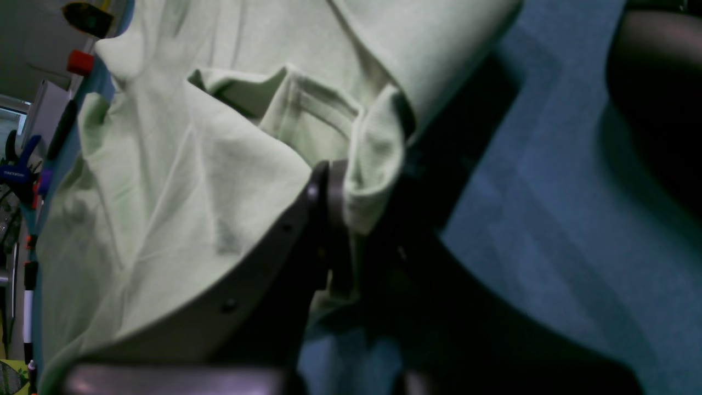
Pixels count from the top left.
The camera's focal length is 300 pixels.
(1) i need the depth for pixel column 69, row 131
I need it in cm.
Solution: 49.5 cm
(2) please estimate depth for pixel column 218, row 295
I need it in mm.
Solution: 61 mm
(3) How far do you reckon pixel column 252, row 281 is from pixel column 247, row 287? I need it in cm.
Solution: 0.2 cm
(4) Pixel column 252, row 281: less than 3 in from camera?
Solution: Yes
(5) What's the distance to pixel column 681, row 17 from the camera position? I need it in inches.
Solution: 2.2 in
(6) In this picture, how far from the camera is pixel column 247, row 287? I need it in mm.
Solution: 63 mm
